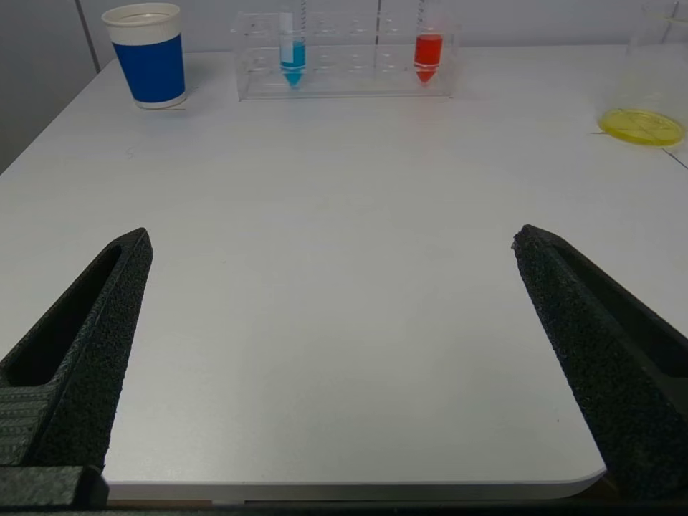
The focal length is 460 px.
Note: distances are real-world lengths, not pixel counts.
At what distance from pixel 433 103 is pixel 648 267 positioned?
0.925 ft

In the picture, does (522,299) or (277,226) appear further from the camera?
(277,226)

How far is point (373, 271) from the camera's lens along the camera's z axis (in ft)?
1.050

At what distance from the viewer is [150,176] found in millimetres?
399

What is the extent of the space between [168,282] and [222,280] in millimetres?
37

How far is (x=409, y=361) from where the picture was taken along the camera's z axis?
266 mm

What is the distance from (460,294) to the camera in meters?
0.307

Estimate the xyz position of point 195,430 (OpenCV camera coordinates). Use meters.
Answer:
(-0.076, 0.088, 0.230)

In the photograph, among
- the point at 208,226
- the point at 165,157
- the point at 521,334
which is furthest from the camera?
the point at 165,157

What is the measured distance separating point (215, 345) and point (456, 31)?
55.5 centimetres

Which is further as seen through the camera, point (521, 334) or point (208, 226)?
point (208, 226)

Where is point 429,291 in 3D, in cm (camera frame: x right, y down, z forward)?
(5.5, 2.2, 30.7)

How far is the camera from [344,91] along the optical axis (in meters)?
0.539

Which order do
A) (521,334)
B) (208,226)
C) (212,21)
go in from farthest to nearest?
(212,21) → (208,226) → (521,334)

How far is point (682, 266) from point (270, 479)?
0.305 m

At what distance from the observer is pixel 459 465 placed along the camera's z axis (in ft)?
0.734

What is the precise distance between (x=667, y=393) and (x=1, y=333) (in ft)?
1.075

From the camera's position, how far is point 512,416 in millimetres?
244

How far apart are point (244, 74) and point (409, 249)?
0.338 meters

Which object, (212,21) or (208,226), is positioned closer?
(208,226)

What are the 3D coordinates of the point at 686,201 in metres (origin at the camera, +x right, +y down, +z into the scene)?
(0.272, -0.045, 0.392)

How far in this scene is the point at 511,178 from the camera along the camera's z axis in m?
0.411

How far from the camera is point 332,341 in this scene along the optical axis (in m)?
0.274
